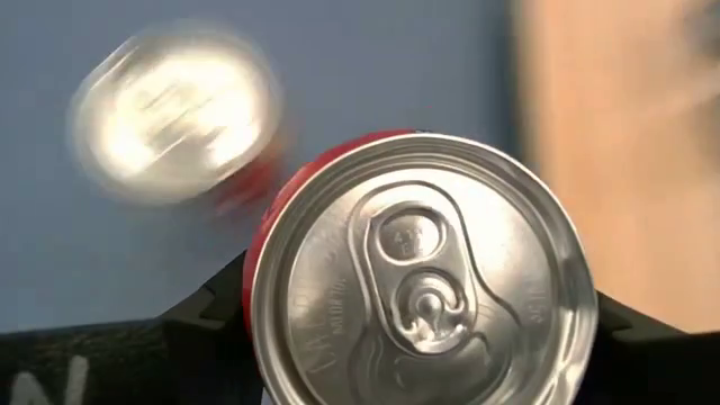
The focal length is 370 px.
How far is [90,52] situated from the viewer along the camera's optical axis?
234 mm

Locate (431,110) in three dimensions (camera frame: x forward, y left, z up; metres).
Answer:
(0.268, -0.049, 0.069)

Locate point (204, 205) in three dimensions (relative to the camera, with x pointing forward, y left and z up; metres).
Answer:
(0.228, 0.100, -0.001)

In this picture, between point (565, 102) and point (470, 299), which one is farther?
point (565, 102)

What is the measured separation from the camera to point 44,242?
209 millimetres

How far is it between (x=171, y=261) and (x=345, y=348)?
0.192m

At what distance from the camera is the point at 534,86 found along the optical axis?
0.762ft

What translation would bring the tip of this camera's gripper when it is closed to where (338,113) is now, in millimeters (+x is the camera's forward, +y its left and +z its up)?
(145, 29, 82)

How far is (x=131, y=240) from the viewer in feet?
0.711

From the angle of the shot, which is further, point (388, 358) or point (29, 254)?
point (29, 254)

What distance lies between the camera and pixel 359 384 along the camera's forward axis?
0.063 metres

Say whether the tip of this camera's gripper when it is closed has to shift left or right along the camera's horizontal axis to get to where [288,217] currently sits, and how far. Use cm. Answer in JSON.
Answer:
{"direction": "left", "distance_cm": 2.5}

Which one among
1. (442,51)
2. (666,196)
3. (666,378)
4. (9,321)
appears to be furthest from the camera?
(442,51)

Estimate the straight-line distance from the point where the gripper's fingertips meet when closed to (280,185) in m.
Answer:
0.148

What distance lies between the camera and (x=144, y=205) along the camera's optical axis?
22.2 centimetres

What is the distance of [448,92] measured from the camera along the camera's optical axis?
273mm

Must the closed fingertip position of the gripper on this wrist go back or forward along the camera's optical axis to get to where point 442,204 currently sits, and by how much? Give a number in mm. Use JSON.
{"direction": "back", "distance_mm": 40}

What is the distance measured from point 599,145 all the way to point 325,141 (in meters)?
0.178

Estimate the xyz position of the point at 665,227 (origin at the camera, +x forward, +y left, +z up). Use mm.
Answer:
(232, -193, -15)

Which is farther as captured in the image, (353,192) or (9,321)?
(9,321)

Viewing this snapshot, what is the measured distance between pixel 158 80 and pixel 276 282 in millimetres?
87

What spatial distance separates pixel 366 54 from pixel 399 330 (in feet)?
0.794

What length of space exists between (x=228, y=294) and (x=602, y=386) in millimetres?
70

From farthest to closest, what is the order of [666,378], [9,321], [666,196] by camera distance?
[666,196] → [9,321] → [666,378]

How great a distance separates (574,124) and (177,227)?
0.258 meters

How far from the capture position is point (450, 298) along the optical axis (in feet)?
0.214

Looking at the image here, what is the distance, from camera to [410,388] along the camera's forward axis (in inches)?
2.51
